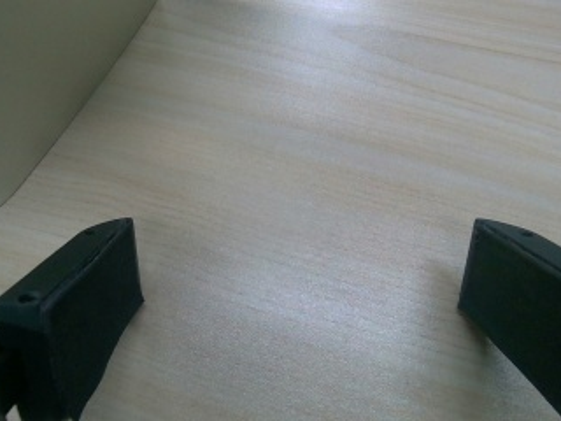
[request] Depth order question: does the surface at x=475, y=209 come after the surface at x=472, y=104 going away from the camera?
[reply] nope
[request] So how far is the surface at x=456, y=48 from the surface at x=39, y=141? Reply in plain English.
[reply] The Euclidean distance from the surface at x=456, y=48 to the surface at x=39, y=141 measures 15.2 centimetres.
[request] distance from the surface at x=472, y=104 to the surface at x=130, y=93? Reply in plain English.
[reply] The actual distance between the surface at x=472, y=104 and the surface at x=130, y=93 is close to 12.0 centimetres.
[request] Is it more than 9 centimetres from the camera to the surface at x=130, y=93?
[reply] yep
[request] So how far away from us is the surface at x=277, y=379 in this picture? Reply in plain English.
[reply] The camera sees the surface at x=277, y=379 at a depth of 9.1 centimetres.
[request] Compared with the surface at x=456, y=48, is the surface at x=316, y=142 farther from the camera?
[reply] nope
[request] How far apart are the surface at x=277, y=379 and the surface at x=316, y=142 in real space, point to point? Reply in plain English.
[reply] From the surface at x=277, y=379 to the surface at x=316, y=142 it is 7.2 centimetres.
